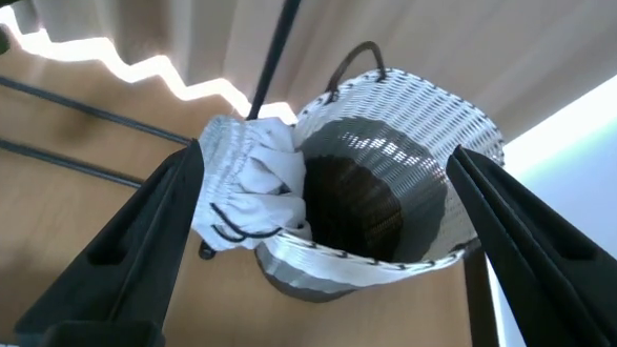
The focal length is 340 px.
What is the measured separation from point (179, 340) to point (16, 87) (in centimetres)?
73.6

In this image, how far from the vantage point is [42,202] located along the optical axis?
0.758m

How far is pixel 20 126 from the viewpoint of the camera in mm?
800

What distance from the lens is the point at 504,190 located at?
0.495 ft

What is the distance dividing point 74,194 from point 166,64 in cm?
41.7

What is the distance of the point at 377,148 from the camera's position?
0.849m

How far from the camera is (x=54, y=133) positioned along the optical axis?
822mm

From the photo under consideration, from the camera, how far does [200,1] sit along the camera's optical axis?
0.759 meters

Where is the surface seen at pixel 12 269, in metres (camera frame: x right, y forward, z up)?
(-0.611, 0.687, -0.198)

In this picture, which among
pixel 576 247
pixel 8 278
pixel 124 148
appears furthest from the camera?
pixel 124 148

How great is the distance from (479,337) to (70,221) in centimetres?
107.6

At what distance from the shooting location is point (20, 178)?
2.494 feet

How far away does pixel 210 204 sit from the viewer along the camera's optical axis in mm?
411

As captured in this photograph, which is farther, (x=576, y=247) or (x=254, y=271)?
(x=254, y=271)

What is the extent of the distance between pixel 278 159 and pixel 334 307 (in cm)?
58.8

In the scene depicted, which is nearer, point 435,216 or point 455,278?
point 435,216

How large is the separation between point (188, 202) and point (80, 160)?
2.696 ft

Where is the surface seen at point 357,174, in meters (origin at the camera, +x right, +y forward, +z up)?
(0.134, 0.923, -0.002)

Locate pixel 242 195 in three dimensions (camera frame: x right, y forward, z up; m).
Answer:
(-0.077, 0.400, -0.026)

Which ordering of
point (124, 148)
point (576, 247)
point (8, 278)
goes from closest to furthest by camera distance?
point (576, 247) < point (8, 278) < point (124, 148)

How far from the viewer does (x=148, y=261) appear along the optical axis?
12.3 cm

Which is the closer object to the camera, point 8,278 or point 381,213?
point 8,278

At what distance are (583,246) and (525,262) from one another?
0.019 meters
